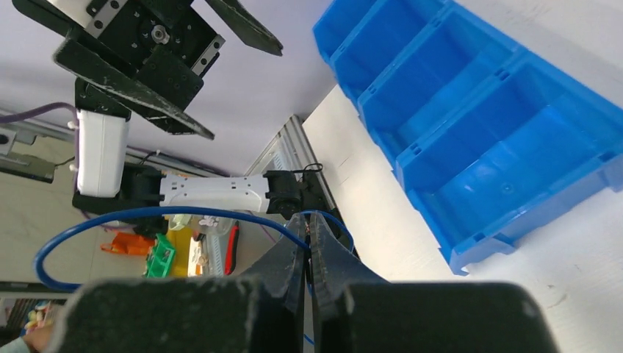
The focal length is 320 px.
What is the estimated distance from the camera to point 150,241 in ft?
8.928

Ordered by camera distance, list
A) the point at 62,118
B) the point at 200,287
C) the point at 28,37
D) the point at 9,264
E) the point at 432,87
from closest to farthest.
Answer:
the point at 200,287 < the point at 432,87 < the point at 28,37 < the point at 62,118 < the point at 9,264

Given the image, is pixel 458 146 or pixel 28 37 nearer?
pixel 458 146

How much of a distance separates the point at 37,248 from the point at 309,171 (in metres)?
2.568

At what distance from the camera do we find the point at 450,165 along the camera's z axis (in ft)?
1.550

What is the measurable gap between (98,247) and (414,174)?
2876 millimetres

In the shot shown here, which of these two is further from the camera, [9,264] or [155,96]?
[9,264]

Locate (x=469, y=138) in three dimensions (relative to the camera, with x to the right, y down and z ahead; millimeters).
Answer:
(219, -57, 439)

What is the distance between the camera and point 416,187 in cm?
49.1

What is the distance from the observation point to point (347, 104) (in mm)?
746

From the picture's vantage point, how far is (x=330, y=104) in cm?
79.4

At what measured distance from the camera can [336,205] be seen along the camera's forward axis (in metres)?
0.683

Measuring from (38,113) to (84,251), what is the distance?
2.286 metres

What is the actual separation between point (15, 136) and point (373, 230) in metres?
0.799

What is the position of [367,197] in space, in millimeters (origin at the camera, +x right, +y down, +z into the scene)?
(109, 36, 624)

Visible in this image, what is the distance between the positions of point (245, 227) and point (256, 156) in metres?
0.225

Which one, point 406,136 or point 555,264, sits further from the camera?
point 406,136

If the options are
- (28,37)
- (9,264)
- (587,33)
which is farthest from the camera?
(9,264)

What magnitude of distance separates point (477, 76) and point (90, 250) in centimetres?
294.9

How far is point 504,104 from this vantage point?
0.406 meters

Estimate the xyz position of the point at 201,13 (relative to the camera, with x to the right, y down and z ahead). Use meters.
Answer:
(-0.231, -0.345, 0.657)

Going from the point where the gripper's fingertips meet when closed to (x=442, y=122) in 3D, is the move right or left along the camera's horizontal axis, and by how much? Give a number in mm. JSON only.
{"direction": "right", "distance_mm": 174}

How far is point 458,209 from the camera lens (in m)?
0.482

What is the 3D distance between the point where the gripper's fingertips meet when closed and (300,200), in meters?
0.511

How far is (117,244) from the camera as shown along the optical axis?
2585 mm

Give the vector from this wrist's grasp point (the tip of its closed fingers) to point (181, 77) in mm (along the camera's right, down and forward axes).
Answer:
(-118, -111, 139)

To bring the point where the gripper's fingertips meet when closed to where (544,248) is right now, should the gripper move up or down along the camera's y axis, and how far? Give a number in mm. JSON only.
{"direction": "down", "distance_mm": 69}
